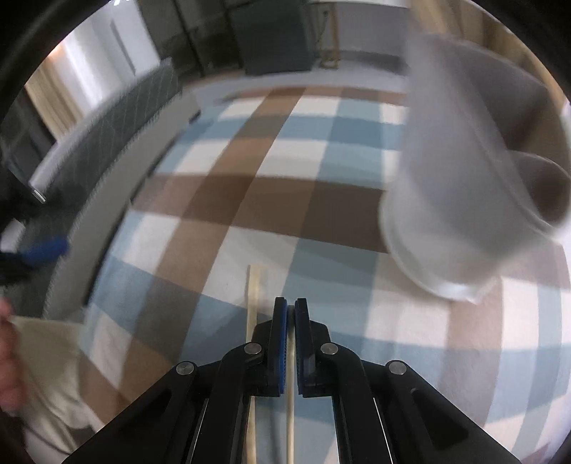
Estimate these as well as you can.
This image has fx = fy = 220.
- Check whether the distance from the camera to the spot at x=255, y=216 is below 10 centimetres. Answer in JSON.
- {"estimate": false}
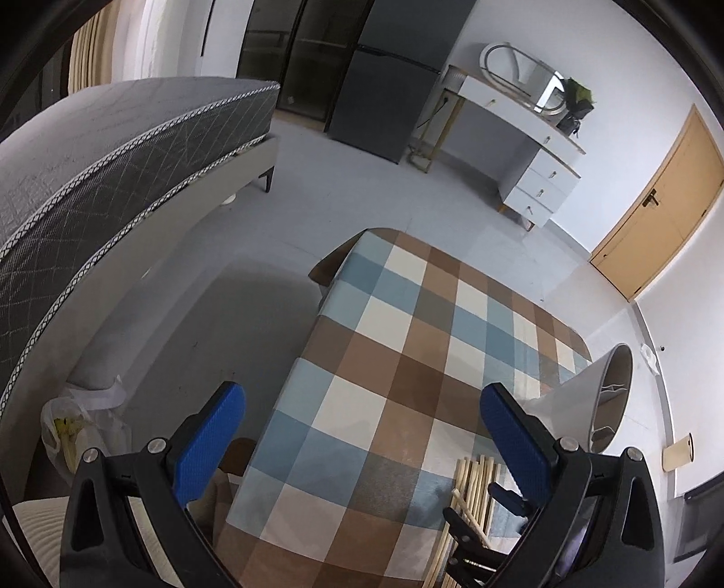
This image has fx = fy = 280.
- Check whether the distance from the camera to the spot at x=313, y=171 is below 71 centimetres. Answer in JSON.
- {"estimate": false}
